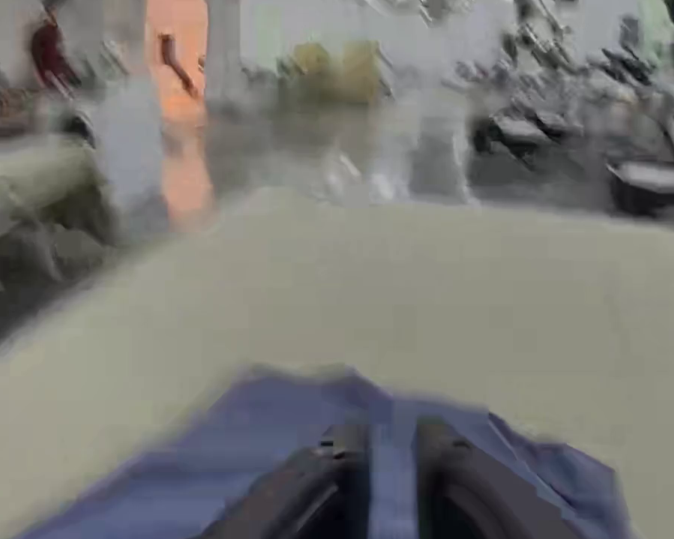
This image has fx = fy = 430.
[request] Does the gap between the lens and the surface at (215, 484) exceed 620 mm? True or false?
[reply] False.
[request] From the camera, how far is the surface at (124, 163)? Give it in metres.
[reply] 2.335 m.
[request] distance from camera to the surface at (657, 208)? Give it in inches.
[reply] 82.9 in.
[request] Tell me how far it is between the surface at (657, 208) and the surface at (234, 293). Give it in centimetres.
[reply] 258.1 cm.
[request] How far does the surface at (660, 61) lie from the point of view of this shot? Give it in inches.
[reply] 76.4 in.
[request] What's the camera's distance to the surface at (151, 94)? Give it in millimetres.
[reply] 2410 mm.
